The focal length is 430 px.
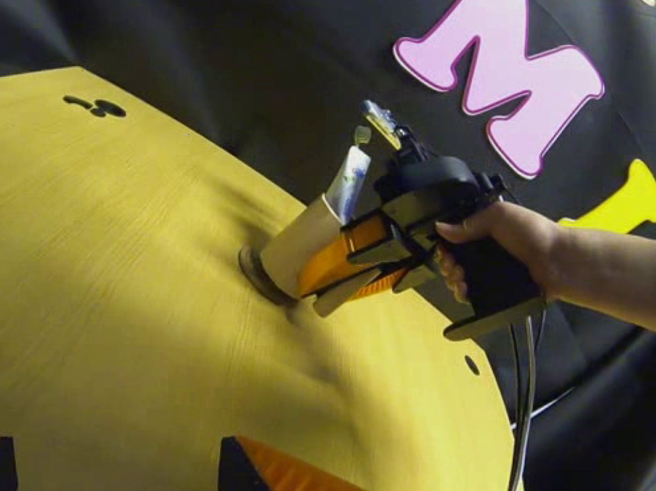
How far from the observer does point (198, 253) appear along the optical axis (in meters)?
0.40

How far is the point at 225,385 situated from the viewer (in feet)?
0.95

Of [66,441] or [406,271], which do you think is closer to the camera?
[66,441]

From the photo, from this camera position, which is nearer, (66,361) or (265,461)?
(265,461)

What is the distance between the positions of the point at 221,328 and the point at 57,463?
0.20m

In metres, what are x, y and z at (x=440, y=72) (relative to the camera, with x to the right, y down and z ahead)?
(0.216, -0.305, 0.637)

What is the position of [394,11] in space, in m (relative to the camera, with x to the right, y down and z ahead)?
(0.151, -0.396, 0.575)

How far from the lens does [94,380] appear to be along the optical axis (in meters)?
0.20

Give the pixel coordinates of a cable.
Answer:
(525, 413)

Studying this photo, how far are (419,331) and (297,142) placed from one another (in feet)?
1.37

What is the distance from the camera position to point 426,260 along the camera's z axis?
391 mm

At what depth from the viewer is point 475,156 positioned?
28.77 inches

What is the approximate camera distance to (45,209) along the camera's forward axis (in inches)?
11.05

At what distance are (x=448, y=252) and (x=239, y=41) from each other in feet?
1.63

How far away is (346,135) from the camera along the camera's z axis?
0.71 m

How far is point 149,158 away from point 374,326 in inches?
15.65

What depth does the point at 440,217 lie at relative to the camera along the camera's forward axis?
0.34 meters

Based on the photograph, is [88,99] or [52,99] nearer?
[52,99]
